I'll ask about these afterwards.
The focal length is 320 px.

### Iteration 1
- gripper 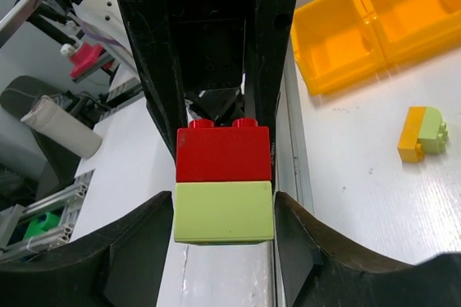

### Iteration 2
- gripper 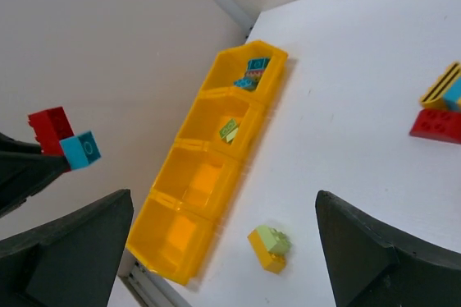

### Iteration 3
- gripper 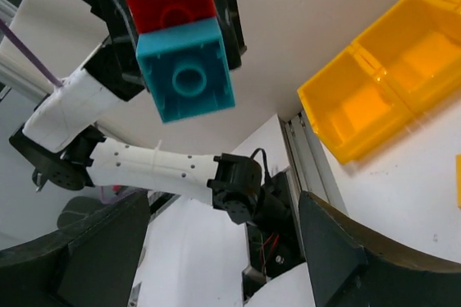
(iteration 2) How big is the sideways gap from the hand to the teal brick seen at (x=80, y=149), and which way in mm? Approximately 145 mm left.
